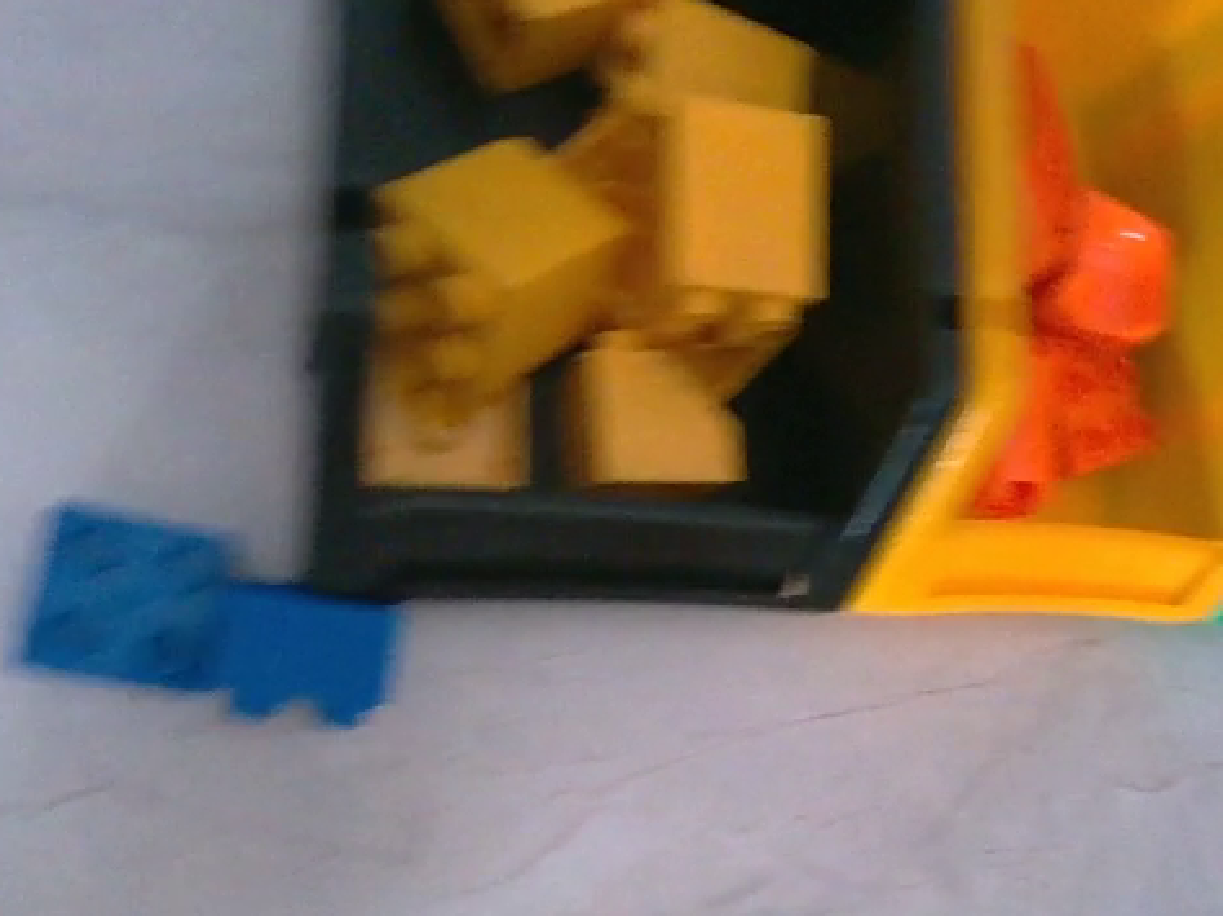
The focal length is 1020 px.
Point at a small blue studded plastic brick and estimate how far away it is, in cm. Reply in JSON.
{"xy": [130, 599], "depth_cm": 18.7}
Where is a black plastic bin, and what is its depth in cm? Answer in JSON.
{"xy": [846, 412], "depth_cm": 22.1}
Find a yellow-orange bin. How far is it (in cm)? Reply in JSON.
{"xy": [1203, 89], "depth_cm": 27.9}
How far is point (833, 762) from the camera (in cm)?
27.2
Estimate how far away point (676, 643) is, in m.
0.255
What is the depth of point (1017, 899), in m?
0.296
